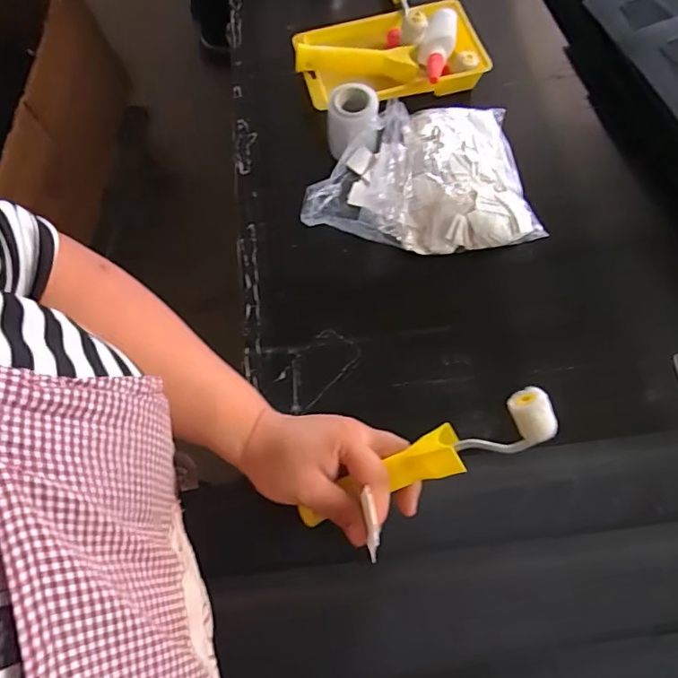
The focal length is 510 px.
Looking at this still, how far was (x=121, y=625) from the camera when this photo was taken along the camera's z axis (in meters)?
0.207

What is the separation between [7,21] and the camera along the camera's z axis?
4.159 feet

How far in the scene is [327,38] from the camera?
615 millimetres

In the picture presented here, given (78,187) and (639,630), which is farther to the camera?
(78,187)

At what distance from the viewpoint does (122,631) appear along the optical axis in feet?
0.678

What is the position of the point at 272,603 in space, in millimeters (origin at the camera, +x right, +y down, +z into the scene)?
(-52, 207, 403)

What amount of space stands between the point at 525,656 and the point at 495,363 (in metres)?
0.231

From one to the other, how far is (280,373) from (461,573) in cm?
22.7

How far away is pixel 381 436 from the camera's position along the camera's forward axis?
1.332 feet

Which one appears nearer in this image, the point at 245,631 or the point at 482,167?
the point at 245,631

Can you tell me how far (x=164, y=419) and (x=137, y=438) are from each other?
36mm

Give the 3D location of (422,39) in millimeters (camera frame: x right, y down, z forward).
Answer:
(95, -339, 580)

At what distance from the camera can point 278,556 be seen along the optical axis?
1.363 feet

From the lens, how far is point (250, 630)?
0.394 meters

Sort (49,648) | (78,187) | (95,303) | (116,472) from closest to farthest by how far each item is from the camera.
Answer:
(49,648) → (116,472) → (95,303) → (78,187)

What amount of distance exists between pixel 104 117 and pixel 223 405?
4.255ft

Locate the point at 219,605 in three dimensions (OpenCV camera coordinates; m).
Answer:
(-0.093, 0.208, 0.401)

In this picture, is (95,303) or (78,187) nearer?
(95,303)

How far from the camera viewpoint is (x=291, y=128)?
189.5 centimetres

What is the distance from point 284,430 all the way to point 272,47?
1528 millimetres

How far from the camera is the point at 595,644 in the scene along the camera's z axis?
376mm

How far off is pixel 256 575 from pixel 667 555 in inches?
12.70

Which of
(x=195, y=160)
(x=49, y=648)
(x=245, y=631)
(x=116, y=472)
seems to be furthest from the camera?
(x=195, y=160)
